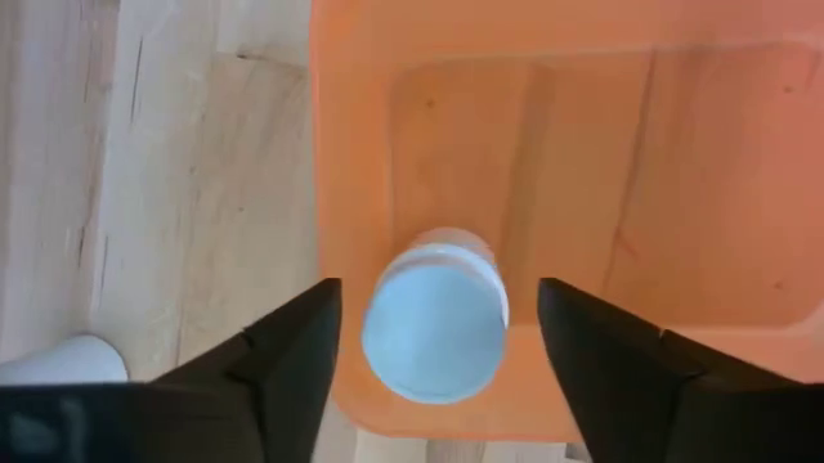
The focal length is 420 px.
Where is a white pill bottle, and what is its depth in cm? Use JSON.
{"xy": [431, 327], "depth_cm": 10.1}
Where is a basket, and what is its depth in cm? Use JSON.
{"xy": [644, 169], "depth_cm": 16.0}
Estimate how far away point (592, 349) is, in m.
0.082
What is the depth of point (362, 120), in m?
0.171
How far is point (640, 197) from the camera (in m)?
0.161
